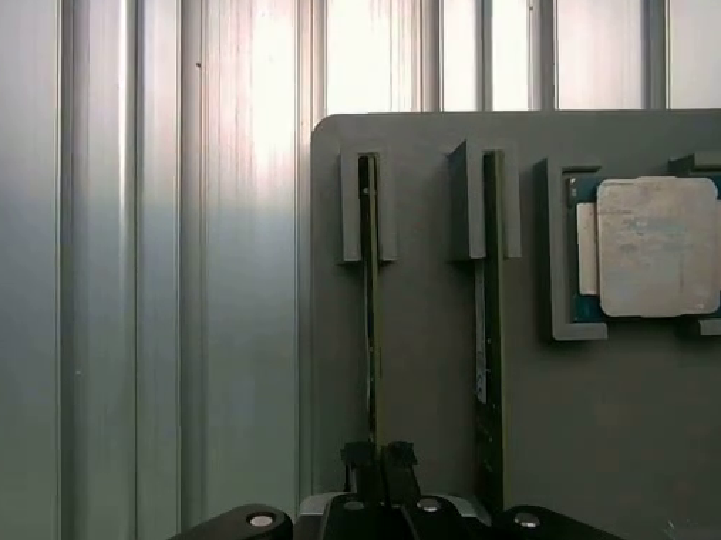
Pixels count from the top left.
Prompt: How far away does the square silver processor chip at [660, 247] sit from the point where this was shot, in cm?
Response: 17.3 cm

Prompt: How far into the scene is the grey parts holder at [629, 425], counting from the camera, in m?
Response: 0.184 m

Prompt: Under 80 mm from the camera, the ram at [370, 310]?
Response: nope

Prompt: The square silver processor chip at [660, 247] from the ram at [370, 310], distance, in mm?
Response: 91 mm

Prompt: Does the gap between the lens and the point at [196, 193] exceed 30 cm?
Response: nope

